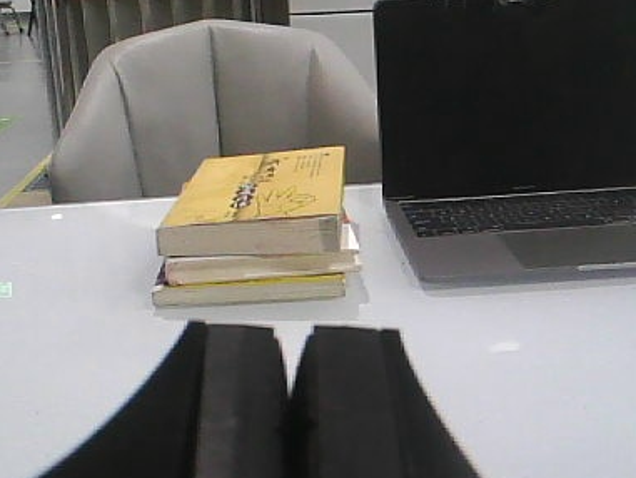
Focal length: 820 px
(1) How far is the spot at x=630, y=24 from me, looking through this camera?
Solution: 83.0 centimeters.
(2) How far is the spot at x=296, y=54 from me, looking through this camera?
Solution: 118.4 centimeters.
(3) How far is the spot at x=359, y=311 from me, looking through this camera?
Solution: 62.5 centimeters.
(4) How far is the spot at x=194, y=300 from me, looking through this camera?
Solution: 64.5 centimeters.
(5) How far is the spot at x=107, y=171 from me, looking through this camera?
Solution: 108.9 centimeters.
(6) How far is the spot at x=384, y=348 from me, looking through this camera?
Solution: 11.2 centimeters.
